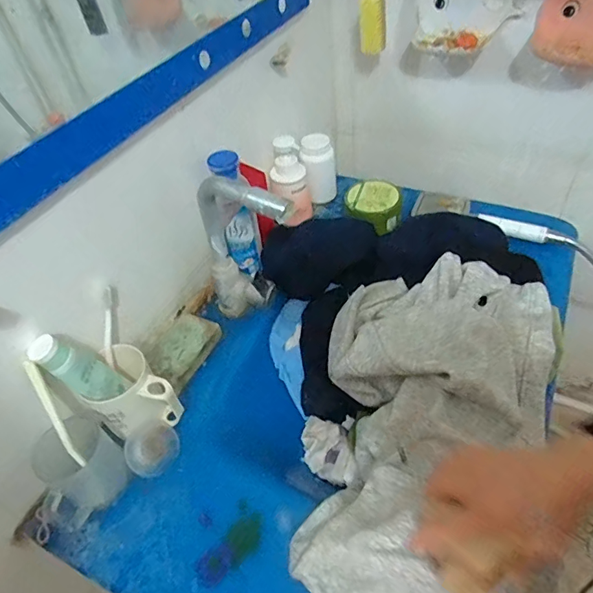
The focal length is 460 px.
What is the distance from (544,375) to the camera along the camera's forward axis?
0.56 meters

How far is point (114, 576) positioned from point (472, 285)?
0.55m

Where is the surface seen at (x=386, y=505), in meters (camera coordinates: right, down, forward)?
(0.096, 0.224, 0.484)

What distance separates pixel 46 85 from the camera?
4.114 feet

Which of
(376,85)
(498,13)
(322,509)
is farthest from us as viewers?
(376,85)

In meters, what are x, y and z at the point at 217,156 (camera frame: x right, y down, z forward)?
(-0.106, -0.187, 0.622)

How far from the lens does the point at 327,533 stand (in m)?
0.46

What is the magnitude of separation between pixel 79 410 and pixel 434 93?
30.71 inches

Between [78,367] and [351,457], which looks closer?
[78,367]

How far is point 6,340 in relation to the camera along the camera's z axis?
1.597 ft

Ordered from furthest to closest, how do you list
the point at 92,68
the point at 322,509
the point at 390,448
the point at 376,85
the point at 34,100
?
the point at 34,100
the point at 92,68
the point at 376,85
the point at 390,448
the point at 322,509

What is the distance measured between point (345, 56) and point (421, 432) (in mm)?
678

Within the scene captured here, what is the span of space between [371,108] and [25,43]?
899 mm

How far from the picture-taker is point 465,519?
0.38 meters

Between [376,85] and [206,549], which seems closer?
[206,549]

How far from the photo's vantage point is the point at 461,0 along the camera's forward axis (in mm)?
700

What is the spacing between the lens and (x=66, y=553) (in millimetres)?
510

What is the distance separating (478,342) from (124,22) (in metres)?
1.00

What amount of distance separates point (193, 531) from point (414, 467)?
0.26 m

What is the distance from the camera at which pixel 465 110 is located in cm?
84.6

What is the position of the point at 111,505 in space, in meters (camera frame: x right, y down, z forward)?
(-0.213, 0.241, 0.531)

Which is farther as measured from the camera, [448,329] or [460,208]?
[460,208]

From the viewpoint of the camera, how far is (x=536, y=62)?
690mm
